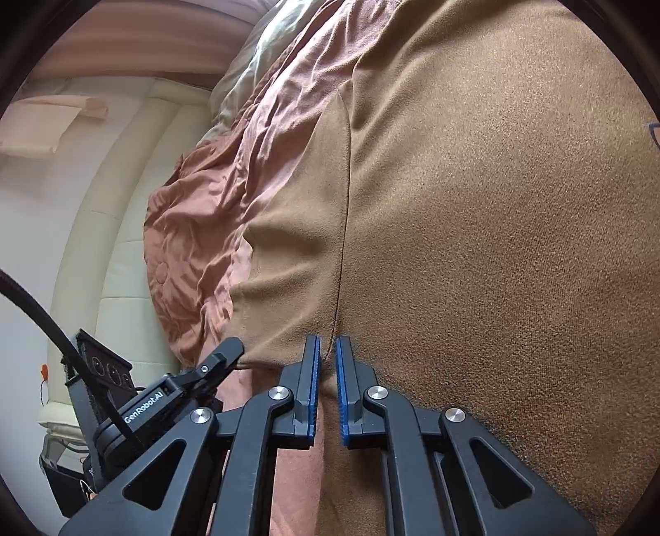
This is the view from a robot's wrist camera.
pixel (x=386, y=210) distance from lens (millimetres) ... 114
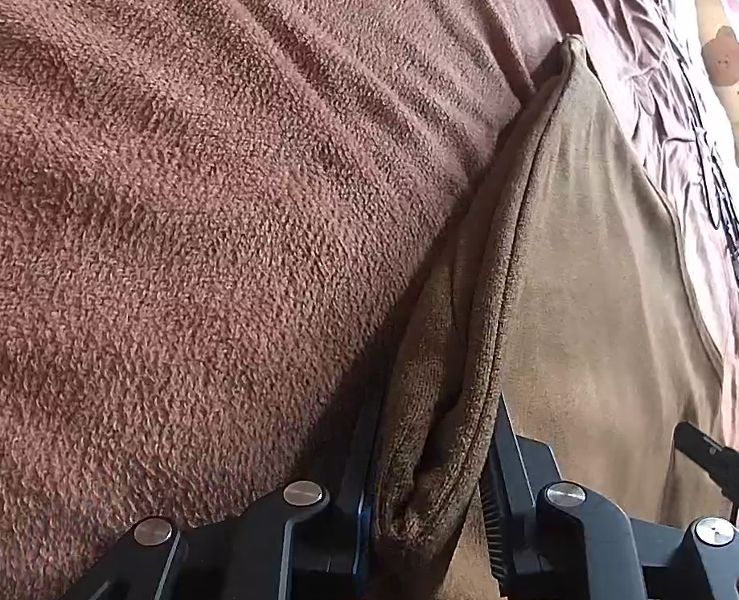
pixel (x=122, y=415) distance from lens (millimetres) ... 79
